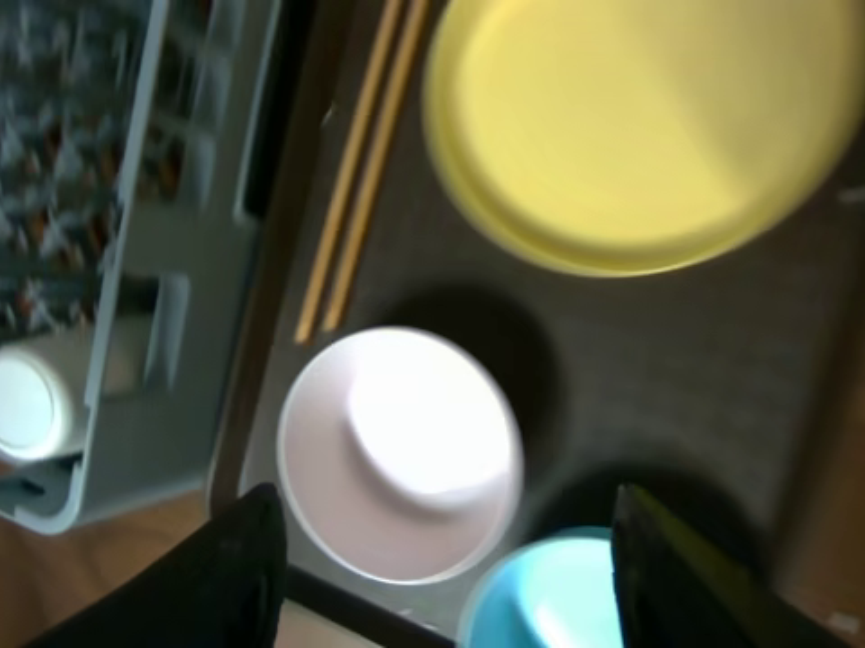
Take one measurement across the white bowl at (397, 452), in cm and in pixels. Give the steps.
Actual span ~ 12.6 cm
Edges: (399, 328), (399, 584)
Apparent span = 584 - 328 = 256 px
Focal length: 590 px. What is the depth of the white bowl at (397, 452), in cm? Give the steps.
Depth = focal length * actual span / apparent span = 590 * 12.6 / 256 = 29.0 cm
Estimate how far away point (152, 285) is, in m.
0.290
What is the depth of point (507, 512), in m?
0.269
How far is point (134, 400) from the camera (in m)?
0.283
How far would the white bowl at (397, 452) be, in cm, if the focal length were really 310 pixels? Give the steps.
Depth = focal length * actual span / apparent span = 310 * 12.6 / 256 = 15.3 cm
